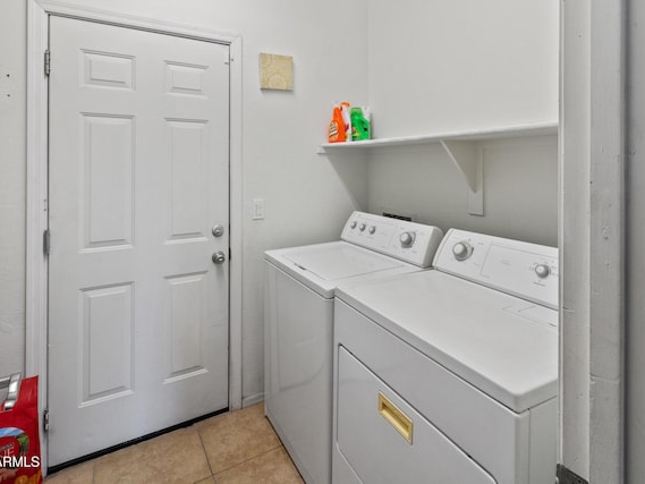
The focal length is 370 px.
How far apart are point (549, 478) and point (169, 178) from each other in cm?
188

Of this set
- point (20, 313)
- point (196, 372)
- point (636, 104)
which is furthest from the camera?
point (196, 372)

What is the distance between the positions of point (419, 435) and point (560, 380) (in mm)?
647

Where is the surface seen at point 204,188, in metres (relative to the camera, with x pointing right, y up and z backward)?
(-0.63, 0.29, -2.00)

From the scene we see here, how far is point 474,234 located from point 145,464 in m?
1.86

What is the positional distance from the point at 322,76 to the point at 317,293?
57.1 inches

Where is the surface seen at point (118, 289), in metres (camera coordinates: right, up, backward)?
(-1.01, -0.24, -1.85)

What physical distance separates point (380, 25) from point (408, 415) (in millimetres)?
2218

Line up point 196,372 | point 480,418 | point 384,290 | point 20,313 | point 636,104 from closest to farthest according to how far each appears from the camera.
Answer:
point 636,104 < point 480,418 < point 384,290 < point 20,313 < point 196,372

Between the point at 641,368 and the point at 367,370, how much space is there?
90 cm

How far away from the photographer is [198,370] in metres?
2.08

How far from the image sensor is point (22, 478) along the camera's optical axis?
140 centimetres

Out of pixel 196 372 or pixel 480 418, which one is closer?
pixel 480 418

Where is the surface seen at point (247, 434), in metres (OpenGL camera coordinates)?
(-0.40, -1.03, -2.00)

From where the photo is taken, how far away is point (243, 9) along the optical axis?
202 centimetres

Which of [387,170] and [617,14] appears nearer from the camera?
[617,14]

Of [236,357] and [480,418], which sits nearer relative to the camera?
[480,418]

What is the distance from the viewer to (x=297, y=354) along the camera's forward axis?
1.66 m

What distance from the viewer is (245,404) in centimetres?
222

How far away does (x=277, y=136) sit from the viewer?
2.17 meters

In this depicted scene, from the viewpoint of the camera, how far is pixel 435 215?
6.56 feet

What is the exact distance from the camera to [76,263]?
1747mm

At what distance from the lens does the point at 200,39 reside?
1923 millimetres
